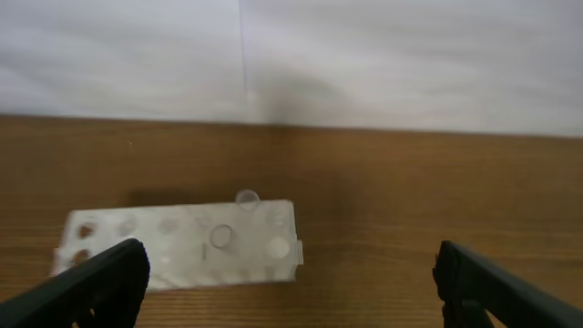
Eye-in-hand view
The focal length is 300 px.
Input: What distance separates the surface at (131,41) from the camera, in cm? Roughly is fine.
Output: 29 cm
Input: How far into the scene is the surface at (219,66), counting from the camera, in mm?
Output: 322 mm
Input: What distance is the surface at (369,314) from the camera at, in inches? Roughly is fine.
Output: 12 in
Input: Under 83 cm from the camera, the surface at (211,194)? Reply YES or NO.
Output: YES
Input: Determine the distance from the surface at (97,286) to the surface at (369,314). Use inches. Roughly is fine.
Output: 11 in
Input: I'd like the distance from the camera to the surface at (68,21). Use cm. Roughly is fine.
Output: 27 cm
